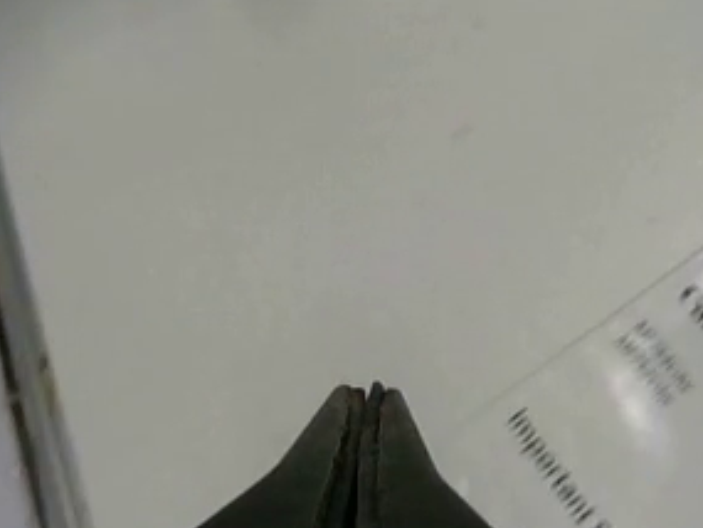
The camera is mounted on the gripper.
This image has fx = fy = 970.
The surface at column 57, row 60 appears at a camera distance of 47 cm.
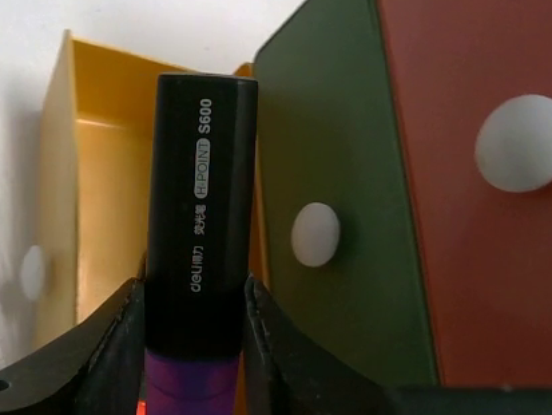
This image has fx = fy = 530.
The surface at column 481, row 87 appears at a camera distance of 14 cm.
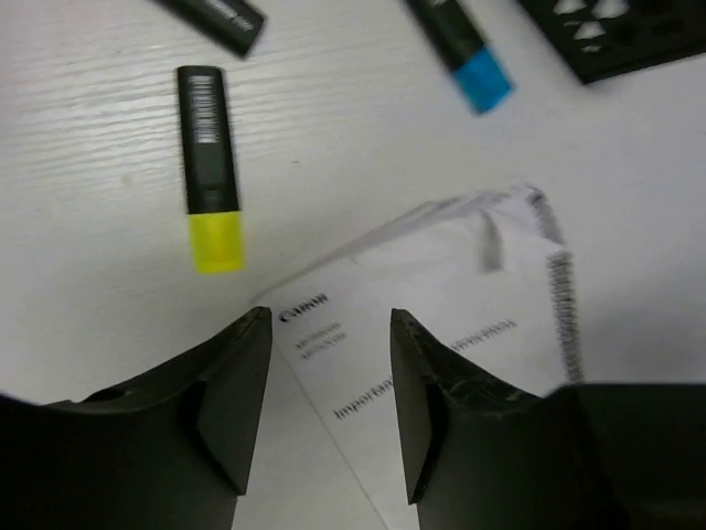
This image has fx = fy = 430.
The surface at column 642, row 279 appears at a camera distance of 35 cm.
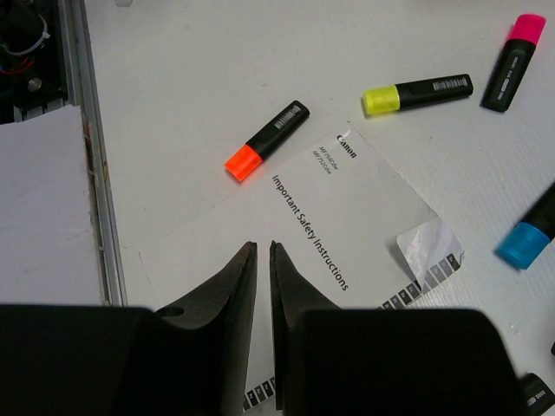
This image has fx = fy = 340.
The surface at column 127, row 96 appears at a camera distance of 42 cm.
